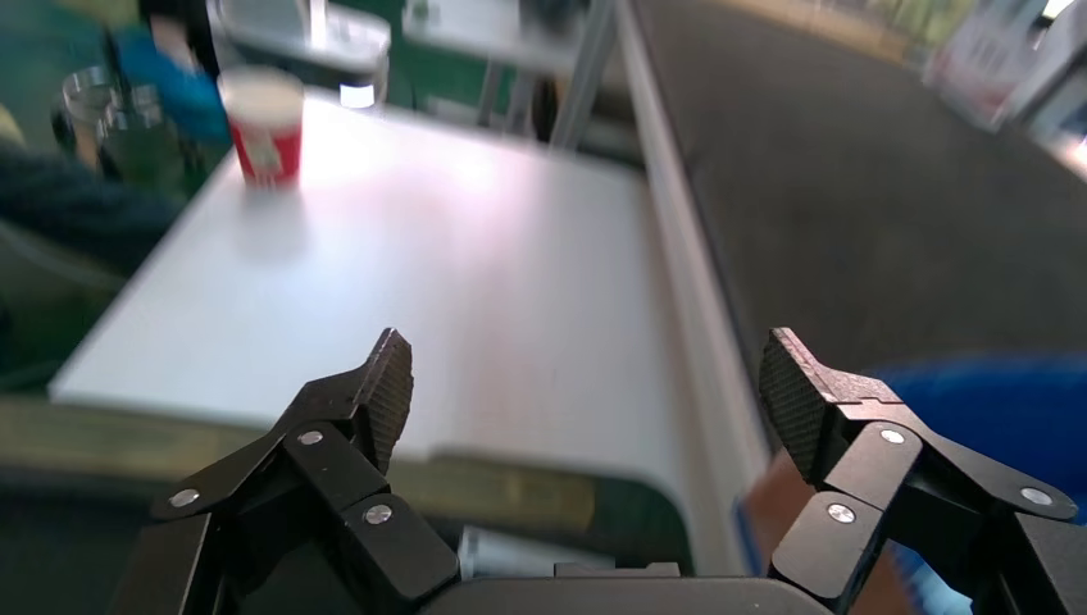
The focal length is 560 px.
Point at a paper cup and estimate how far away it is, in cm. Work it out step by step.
Position in the image: (262, 95)
Edges: (230, 126), (301, 126)
Size in the image = 301 − 230 = 71 px
Real size ≈ 7.1 cm
Distance = focal length × real size / size in the image = 560 × 7.1 / 71 = 56.0 cm
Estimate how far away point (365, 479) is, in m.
0.09
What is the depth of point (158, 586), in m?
0.07
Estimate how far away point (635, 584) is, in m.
0.07
